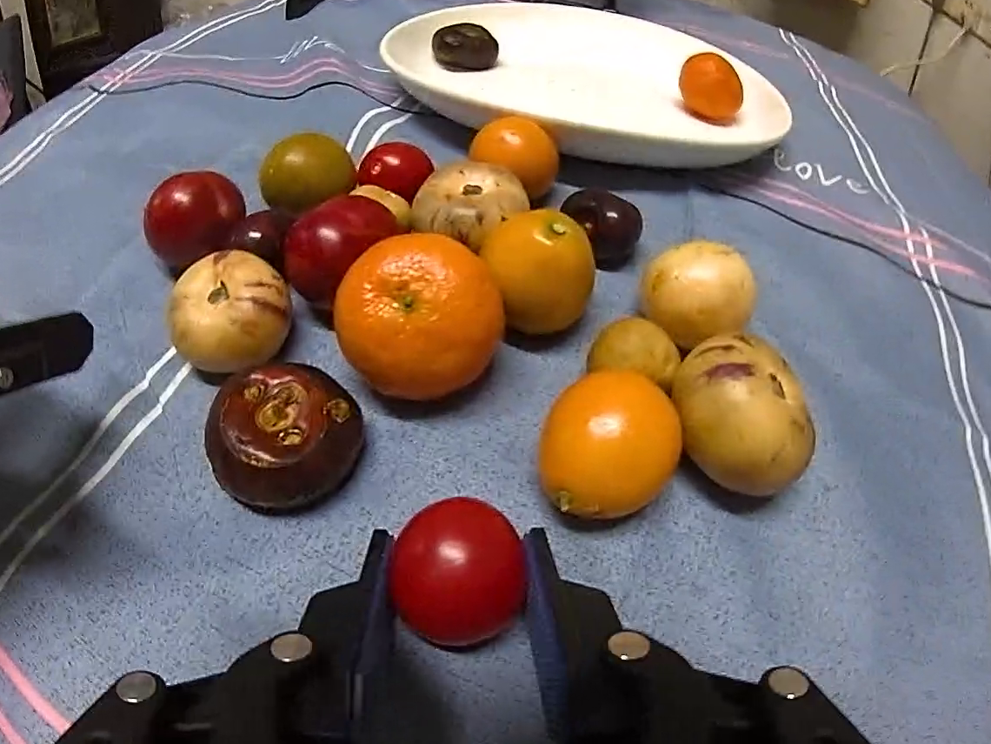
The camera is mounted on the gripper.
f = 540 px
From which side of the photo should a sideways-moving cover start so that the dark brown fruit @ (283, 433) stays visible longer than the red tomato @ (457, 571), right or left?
right
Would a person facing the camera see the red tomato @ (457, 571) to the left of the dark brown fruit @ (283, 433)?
yes
